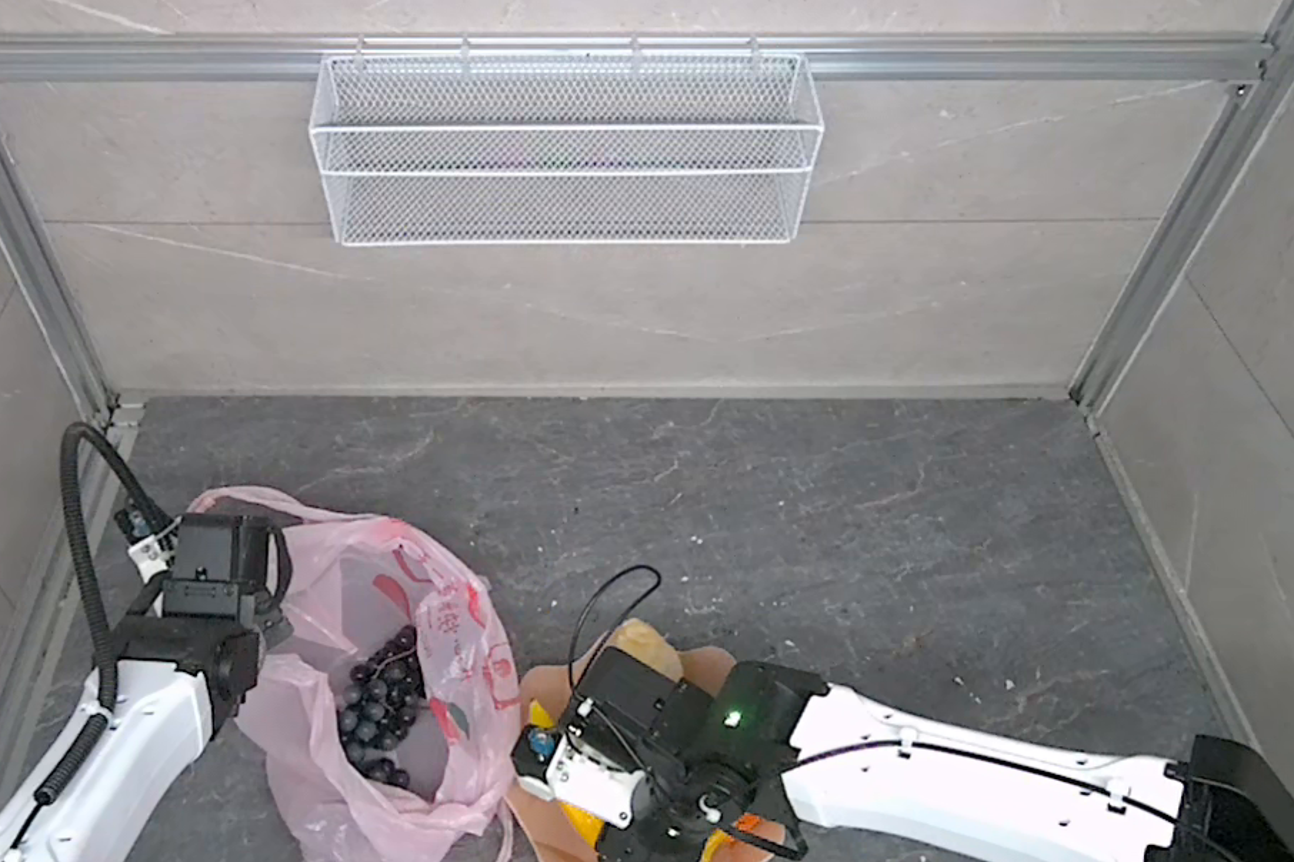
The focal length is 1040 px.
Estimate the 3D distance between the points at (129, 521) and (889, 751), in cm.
54.2
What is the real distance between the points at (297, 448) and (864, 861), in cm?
72.7
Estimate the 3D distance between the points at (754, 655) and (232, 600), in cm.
53.7
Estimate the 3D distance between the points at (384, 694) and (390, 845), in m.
0.16
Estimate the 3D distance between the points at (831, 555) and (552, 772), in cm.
48.8
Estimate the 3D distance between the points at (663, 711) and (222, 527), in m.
0.30
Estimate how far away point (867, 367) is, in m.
1.26
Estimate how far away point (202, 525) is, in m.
0.67
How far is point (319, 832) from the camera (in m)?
0.84
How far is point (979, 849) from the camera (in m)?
0.51
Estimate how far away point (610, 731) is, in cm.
62.9
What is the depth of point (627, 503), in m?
1.13
